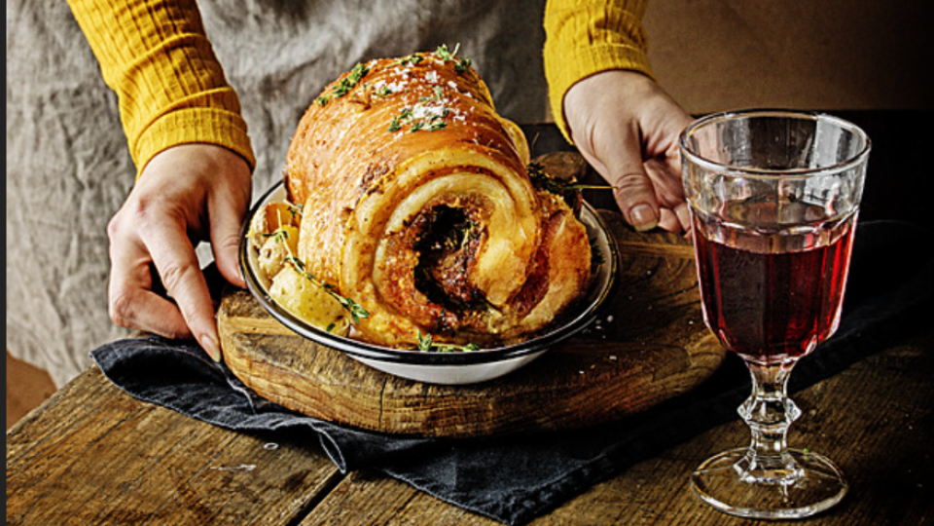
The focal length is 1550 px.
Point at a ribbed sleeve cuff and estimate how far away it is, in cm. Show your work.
Location: (194, 132)
Edge pixels: (135, 141), (246, 129)
Span in the image = √((246 − 135)² + (141 − 129)²) = 112 px
Physical span ≈ 7.2 cm
Depth = focal length × physical span ÷ span in the image = 1550 × 7.2 ÷ 112 = 99.6 cm
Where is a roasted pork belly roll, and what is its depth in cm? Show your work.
Location: (430, 208)
Edge pixels: (325, 89), (538, 328)
Span in the image = √((538 − 325)² + (328 − 89)²) = 320 px
Physical span ≈ 16.3 cm
Depth = focal length × physical span ÷ span in the image = 1550 × 16.3 ÷ 320 = 79.0 cm
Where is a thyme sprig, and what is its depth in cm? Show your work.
Location: (330, 290)
Edge pixels: (285, 256), (366, 318)
Span in the image = √((366 − 285)² + (318 − 256)²) = 102 px
Physical span ≈ 5.1 cm
Depth = focal length × physical span ÷ span in the image = 1550 × 5.1 ÷ 102 = 77.5 cm
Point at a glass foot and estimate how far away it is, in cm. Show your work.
Location: (769, 484)
Edge pixels: (691, 482), (846, 486)
Span in the image = √((846 − 691)² + (486 − 482)²) = 155 px
Physical span ≈ 7.3 cm
Depth = focal length × physical span ÷ span in the image = 1550 × 7.3 ÷ 155 = 73.0 cm
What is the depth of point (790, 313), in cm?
69.9
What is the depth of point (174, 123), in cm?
99.7
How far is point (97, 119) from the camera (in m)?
1.259
